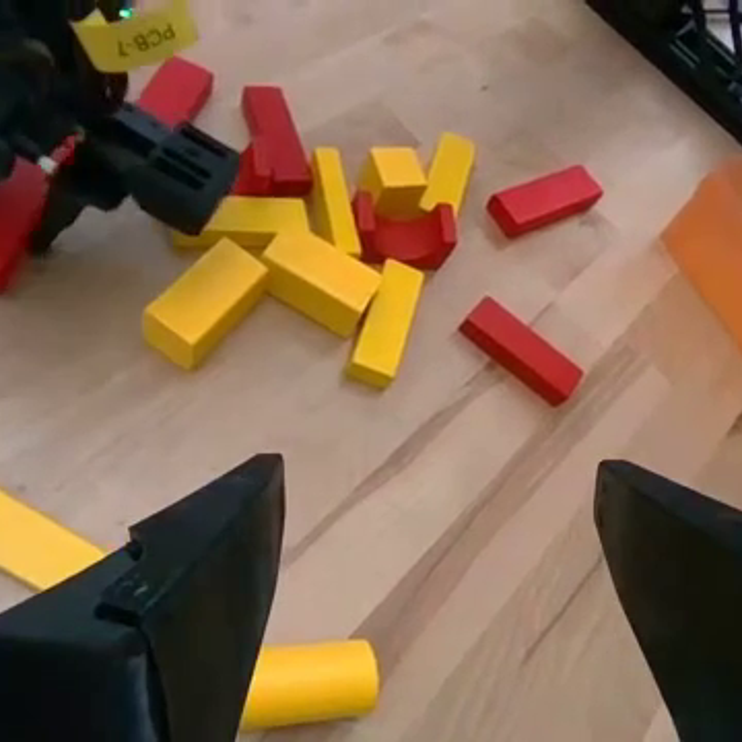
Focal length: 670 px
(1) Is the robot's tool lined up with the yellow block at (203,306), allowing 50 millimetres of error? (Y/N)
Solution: N
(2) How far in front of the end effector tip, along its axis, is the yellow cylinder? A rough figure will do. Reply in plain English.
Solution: Depth-wise, along the approach, the yellow cylinder lies in front of the fingers by 115 millimetres.
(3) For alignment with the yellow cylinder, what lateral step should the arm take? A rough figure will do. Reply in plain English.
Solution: The sideways correction needed to align the end effector with the yellow cylinder is 36 millimetres to the left.
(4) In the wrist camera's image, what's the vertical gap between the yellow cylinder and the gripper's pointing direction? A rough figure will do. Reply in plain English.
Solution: The up/down offset of the yellow cylinder from the tool axis, in the gripper's own frame, is 152 millimetres down.
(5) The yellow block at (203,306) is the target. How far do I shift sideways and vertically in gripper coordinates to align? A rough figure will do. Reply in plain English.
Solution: To center the yellow block at (203,306) on the tool axis, the gripper moves 95 millimetres to the left and 23 millimetres down.
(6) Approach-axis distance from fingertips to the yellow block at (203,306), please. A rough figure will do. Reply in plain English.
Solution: The forward distance from the fingertips along the tool axis to the yellow block at (203,306) is 220 millimetres.
